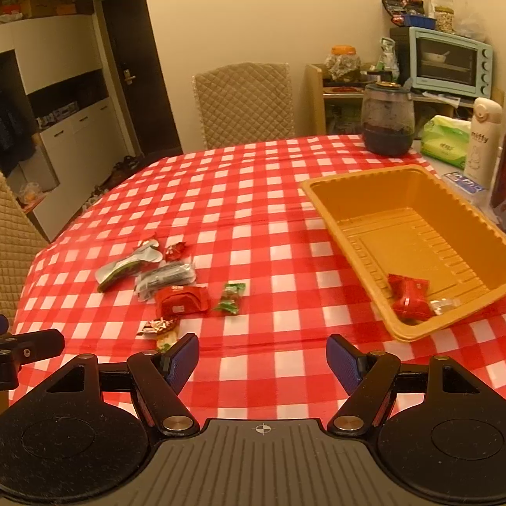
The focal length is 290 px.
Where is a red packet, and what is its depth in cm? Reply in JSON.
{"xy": [173, 301], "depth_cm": 32.2}
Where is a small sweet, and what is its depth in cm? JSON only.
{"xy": [229, 299], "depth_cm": 32.7}
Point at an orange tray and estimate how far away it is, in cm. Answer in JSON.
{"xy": [396, 220], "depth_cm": 40.5}
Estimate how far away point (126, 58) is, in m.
2.268
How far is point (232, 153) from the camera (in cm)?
68.5
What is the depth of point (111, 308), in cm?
35.6
